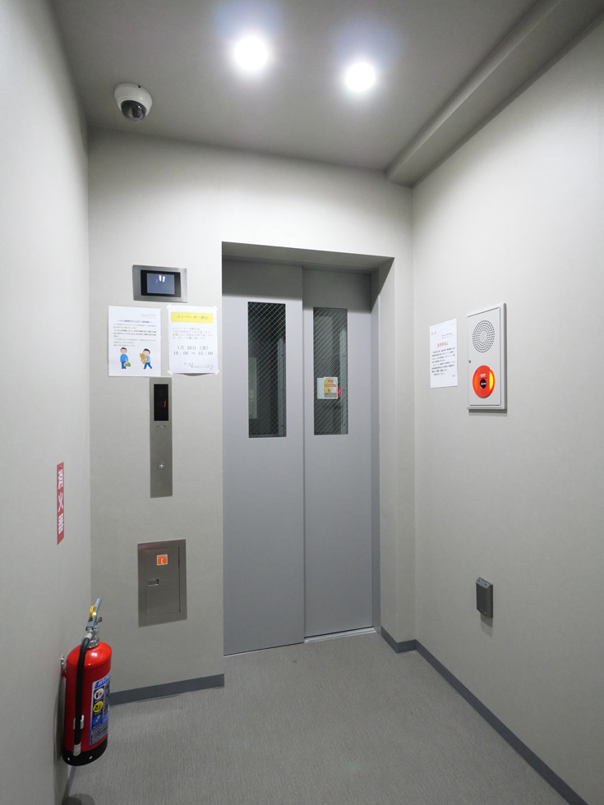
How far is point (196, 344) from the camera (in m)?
1.86
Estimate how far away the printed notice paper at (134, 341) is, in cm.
179.5
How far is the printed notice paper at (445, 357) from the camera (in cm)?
193.3
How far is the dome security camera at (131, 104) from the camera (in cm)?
160.3
